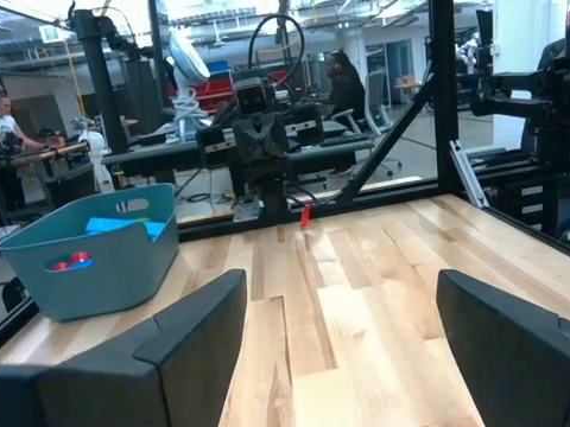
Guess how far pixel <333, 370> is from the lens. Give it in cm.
Roughly 35.5 centimetres.
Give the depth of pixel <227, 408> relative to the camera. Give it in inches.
It's about 13.2 inches away.
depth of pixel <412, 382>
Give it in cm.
32.1 centimetres.
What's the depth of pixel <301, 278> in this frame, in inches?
The depth is 21.3 inches.
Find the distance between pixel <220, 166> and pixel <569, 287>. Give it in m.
I'd say 0.485 metres.
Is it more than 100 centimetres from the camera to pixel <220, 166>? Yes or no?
No.
